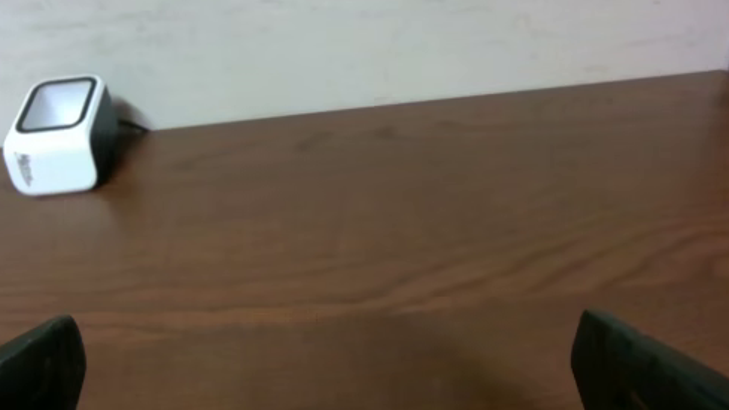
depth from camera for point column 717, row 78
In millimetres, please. It's about 619 millimetres away.
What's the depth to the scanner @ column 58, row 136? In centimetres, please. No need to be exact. Roughly 44 centimetres from the viewpoint.
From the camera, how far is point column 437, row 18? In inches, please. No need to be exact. Close to 22 inches.
